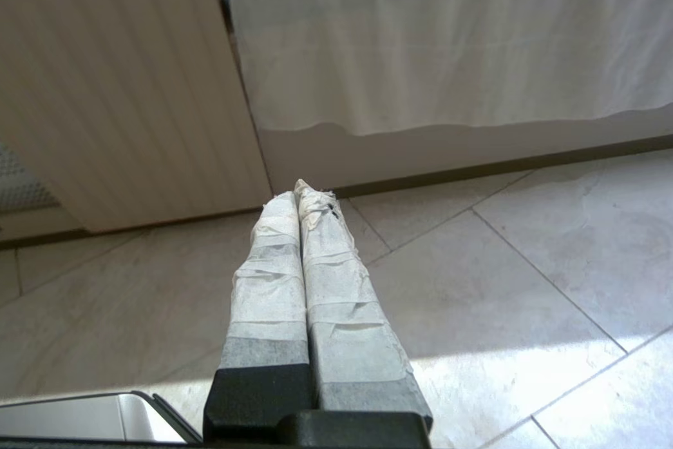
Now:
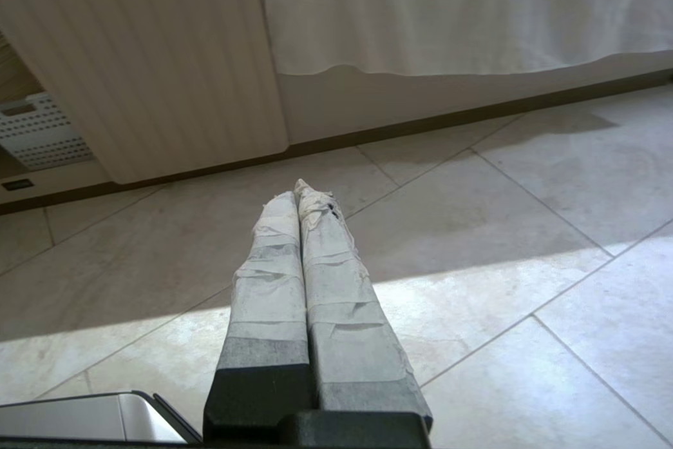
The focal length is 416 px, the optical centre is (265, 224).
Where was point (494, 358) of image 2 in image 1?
out of view
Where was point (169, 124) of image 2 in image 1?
[140, 178]
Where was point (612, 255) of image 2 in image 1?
[626, 350]
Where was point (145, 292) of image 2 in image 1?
[111, 358]
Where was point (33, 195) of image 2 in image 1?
[2, 238]
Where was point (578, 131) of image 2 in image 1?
[592, 195]
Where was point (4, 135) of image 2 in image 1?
out of view
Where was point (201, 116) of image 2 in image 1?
[175, 171]
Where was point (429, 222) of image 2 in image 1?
[421, 296]
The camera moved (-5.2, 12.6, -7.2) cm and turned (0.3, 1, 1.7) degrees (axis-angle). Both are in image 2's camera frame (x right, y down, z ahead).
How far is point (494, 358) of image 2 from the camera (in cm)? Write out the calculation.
In image 1: out of view, so can't triangulate
Estimated depth ≈ 65.6 cm
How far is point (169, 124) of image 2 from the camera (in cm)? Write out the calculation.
In image 1: (140, 178)
Lens distortion: small
With the camera's turn undone = (140, 178) rotated by (-0.3, -1, -1.7) degrees = (131, 184)
Parallax in y = 184 − 124 = 60 px
Pixels from centre = 184 − 224 = -40 px
Depth = (focal length × move down − pixels from centre × move ahead) / parallax = (416 × 12.6 − (-40) × (-7.2)) / 60 = (5241.6 − 288) / 60 = 4953.6 / 60 = 82.6 cm
